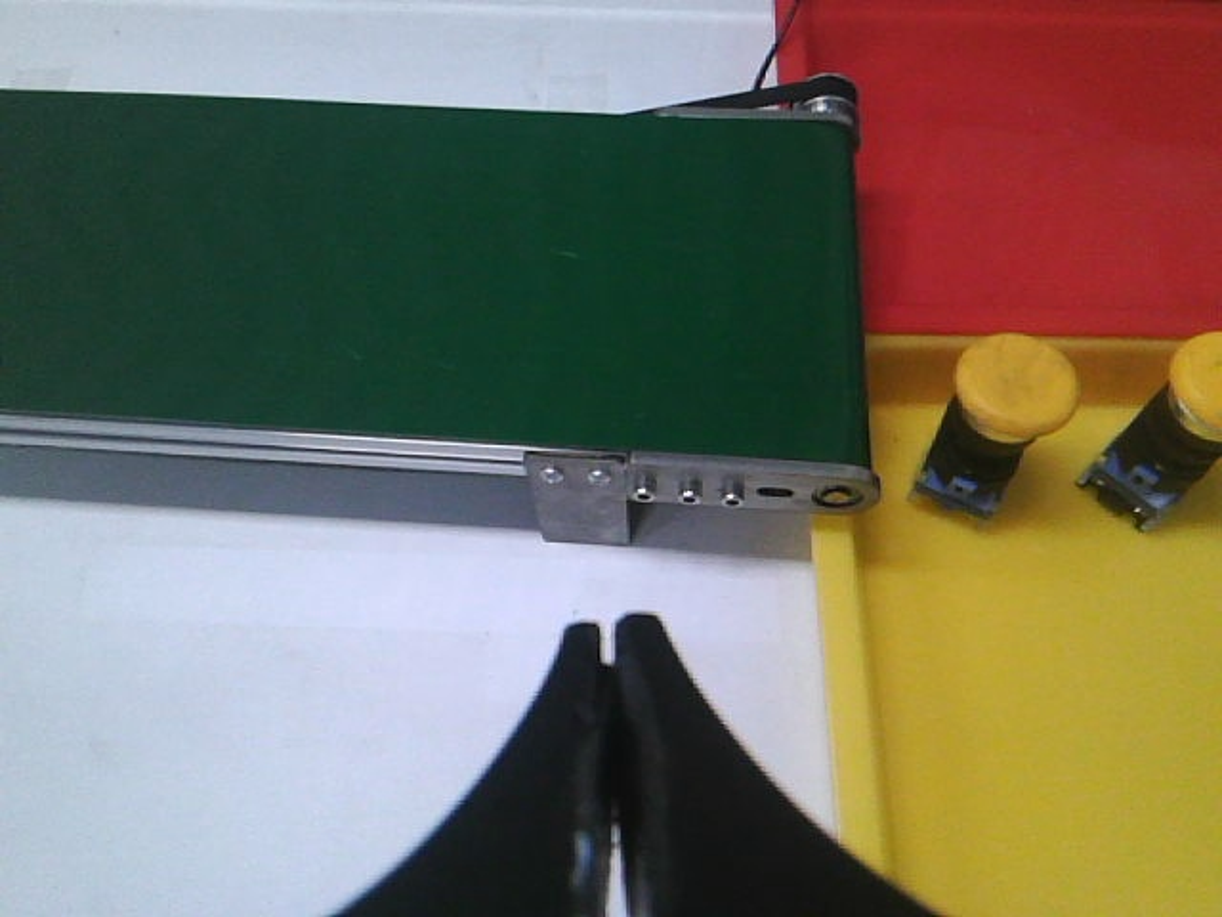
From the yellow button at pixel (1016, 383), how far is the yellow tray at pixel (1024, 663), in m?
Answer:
Somewhere around 0.103 metres.
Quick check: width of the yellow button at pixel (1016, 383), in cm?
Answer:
Probably around 3.7 centimetres.
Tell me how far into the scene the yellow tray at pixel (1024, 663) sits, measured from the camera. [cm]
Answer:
33.2 centimetres or so.
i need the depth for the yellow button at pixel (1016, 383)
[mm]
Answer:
Approximately 300 millimetres.
